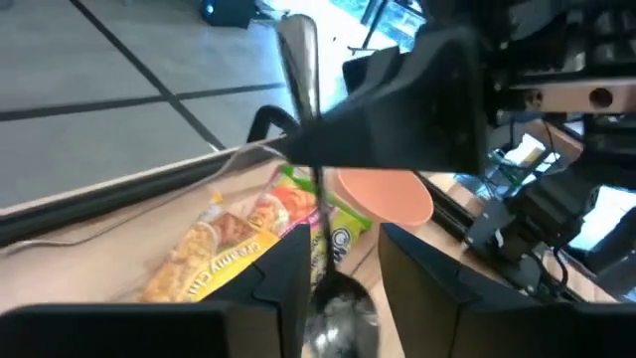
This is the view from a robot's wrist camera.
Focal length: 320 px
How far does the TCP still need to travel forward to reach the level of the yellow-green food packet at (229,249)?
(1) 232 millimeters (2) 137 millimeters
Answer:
2
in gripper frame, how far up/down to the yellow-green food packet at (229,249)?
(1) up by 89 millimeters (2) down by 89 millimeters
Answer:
2
